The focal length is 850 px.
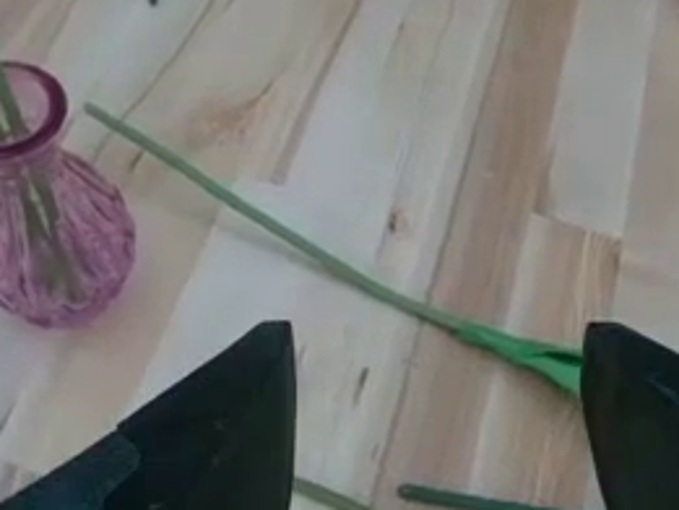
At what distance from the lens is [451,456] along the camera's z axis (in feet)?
1.064

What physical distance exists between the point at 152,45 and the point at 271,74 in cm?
6.1

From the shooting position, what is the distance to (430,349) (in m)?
0.345

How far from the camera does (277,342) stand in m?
0.102

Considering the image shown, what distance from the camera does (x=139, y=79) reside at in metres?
0.401

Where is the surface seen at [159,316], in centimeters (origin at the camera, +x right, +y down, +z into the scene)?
(-7.2, 2.4, 34.2)

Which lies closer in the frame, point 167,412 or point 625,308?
point 167,412

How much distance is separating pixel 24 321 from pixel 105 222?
65mm

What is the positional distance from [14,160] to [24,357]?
0.108 meters

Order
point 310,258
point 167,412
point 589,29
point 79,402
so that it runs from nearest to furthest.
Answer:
point 167,412
point 79,402
point 310,258
point 589,29

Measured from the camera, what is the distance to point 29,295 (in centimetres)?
30.2

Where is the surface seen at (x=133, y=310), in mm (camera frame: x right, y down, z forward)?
(-82, 22, 342)

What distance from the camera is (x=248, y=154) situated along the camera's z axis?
38.6 cm

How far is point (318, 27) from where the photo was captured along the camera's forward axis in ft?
1.410

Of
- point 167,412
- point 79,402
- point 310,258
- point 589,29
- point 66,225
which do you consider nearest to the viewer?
point 167,412

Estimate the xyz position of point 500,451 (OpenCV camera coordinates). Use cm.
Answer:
(6.2, 7.6, 32.7)

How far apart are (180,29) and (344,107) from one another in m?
0.093

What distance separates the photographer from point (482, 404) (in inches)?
13.22

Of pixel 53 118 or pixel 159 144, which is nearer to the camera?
pixel 53 118

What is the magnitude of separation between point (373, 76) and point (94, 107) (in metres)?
0.134

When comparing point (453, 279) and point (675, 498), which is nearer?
point (675, 498)

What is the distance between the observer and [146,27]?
418 mm

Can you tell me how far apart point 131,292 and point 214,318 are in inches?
1.40
